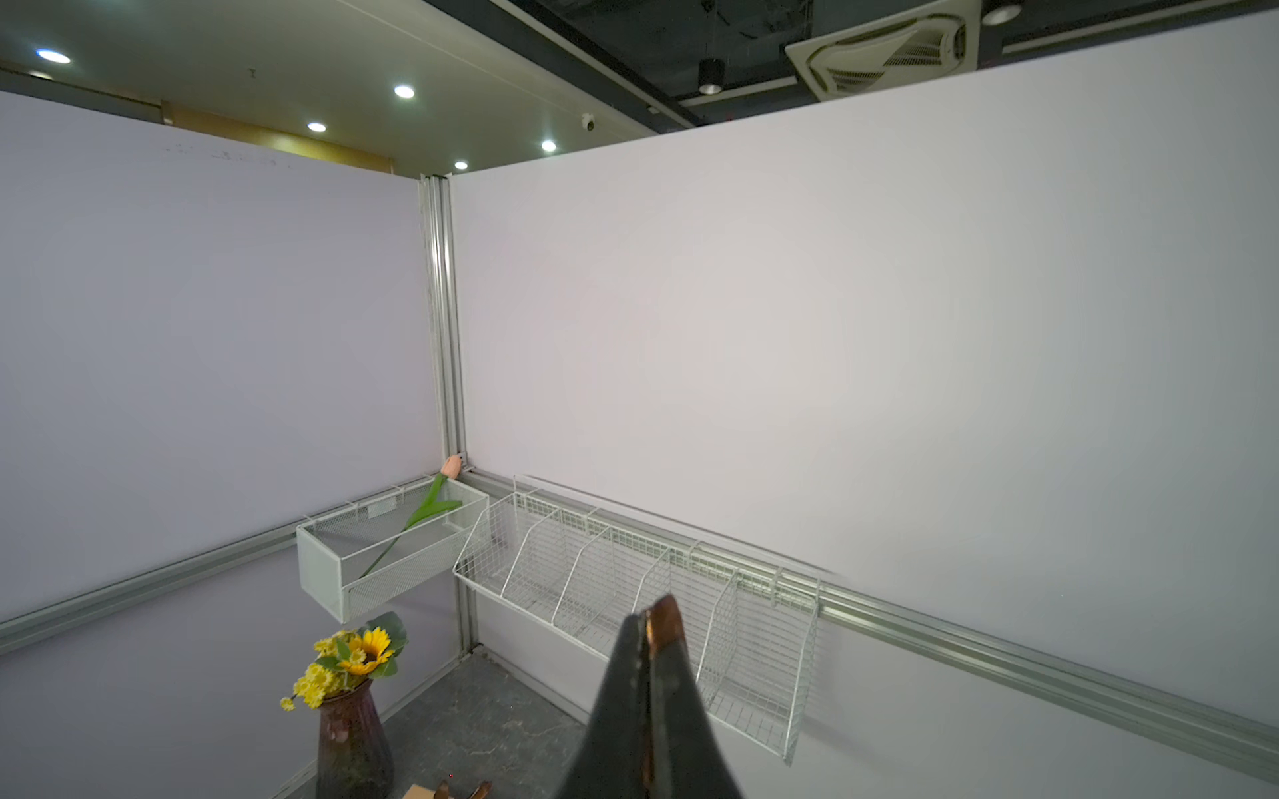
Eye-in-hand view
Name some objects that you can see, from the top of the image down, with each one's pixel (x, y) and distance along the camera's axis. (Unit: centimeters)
1. white wire basket: [405, 542], 82.9 cm
2. yellow sunflower bouquet: [346, 659], 63.9 cm
3. brown glass vase: [354, 758], 66.9 cm

